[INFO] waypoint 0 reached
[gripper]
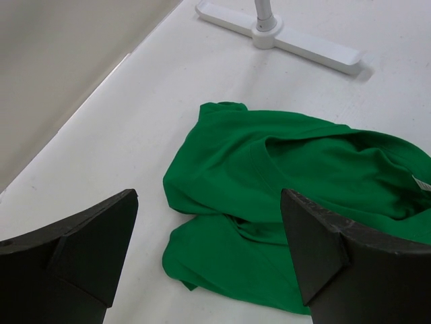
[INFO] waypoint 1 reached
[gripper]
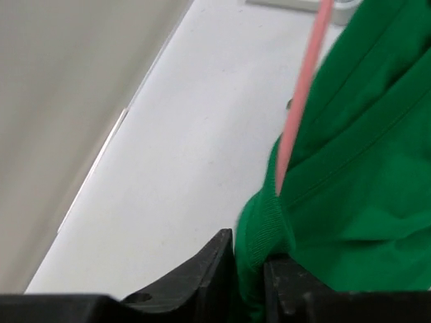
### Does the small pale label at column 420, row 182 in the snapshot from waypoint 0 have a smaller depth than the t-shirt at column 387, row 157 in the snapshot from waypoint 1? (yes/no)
no

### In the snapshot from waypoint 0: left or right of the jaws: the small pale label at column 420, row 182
right

